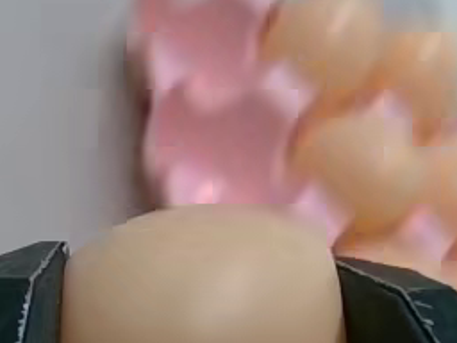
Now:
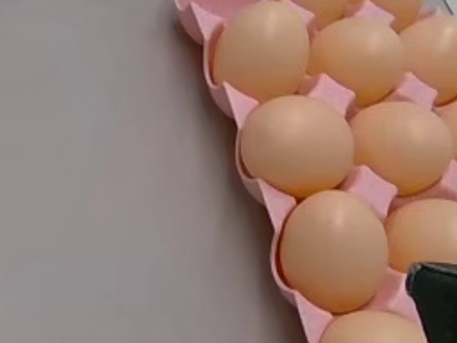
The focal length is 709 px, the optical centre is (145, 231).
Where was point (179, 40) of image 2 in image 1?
[126, 83]
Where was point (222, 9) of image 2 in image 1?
[192, 57]
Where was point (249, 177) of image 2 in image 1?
hidden
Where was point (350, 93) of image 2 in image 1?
[342, 219]
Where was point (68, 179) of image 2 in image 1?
out of view
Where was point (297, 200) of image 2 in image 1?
out of view
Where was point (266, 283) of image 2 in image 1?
out of view
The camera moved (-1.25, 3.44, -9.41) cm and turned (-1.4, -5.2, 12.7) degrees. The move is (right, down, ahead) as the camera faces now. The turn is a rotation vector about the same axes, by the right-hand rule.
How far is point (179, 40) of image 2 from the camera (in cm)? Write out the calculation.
Same point in image 1: (126, 83)
Lens distortion: small
Without the rotation = (126, 83) rotated by (1.4, 5.2, -12.7) degrees = (156, 66)
Disparity in y = 66 - 40 = 26 px
Pixels from centre = 66 - 231 = -165 px
Depth = (focal length * move down - pixels from centre * move ahead) / disparity = (709 * 3.44 - (-165) * (-9.41)) / 26 = (2438.96 - 1552.65) / 26 = 886.31 / 26 = 34.1 cm
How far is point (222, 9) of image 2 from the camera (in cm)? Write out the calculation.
Same point in image 1: (192, 57)
Lens distortion: small
Without the rotation = (192, 57) rotated by (1.4, 5.2, -12.7) degrees = (215, 24)
Disparity in y = 24 - 9 = 15 px
Pixels from centre = 24 - 231 = -207 px
Depth = (focal length * move down - pixels from centre * move ahead) / disparity = (709 * 3.44 - (-207) * (-9.41)) / 15 = (2438.96 - 1947.87) / 15 = 491.09 / 15 = 32.7 cm
